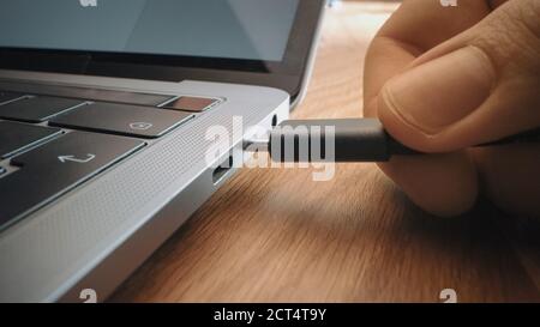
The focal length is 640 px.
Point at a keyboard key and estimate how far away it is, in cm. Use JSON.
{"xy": [123, 119], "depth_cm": 10.1}
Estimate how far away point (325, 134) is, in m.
0.086
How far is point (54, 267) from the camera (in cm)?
6.8
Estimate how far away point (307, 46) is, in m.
0.121
